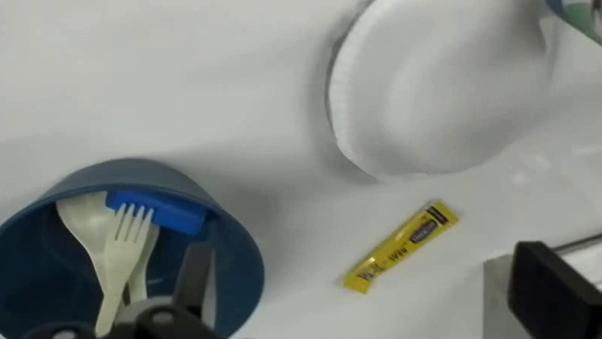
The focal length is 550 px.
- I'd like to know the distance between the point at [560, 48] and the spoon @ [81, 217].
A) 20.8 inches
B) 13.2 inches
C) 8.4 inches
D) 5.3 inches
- B
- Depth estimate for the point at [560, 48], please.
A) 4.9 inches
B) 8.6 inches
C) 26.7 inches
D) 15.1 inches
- D
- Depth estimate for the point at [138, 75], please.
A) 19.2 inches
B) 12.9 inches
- B
